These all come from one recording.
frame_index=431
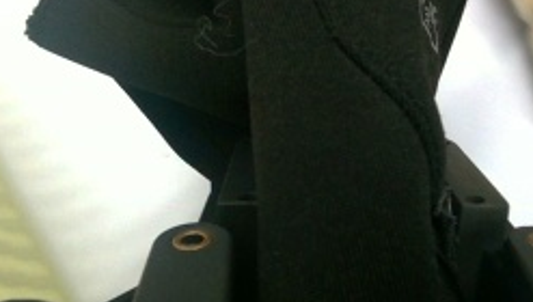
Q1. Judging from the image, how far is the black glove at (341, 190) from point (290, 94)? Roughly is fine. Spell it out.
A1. Seventeen millimetres.

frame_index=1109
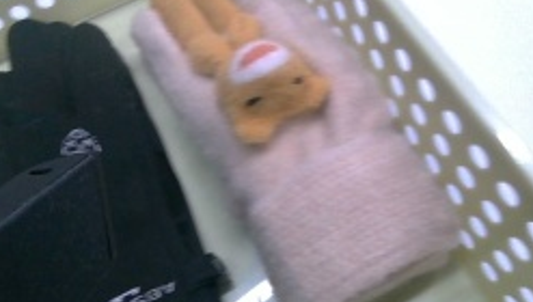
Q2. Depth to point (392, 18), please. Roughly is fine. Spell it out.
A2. One hundred sixty-eight millimetres.

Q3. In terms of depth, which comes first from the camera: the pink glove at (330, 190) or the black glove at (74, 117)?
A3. The pink glove.

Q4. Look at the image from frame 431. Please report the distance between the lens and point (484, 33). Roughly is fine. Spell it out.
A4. Two hundred twenty-nine millimetres.

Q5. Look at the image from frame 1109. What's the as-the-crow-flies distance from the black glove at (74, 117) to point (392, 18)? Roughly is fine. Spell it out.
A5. One hundred forty-five millimetres.

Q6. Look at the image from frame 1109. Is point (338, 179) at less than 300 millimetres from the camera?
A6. Yes.

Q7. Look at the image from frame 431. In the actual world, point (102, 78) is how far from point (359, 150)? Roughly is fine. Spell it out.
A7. Two hundred twelve millimetres.

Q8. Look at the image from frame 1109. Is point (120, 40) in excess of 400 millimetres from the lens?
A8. No.

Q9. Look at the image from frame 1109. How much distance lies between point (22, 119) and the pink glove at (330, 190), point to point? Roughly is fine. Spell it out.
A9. One hundred forty-three millimetres.

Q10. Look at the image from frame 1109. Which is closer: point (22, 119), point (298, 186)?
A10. Point (298, 186).

